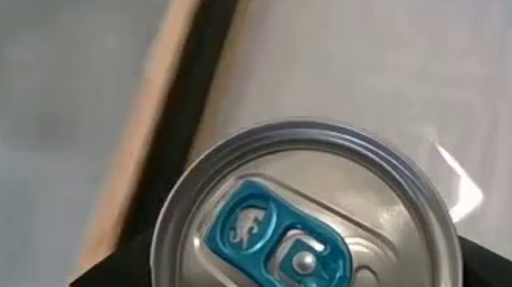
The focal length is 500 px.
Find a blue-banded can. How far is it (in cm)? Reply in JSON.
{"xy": [307, 253], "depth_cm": 8.1}
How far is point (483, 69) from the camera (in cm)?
26.5
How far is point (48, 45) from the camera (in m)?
1.27
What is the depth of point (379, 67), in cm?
27.3
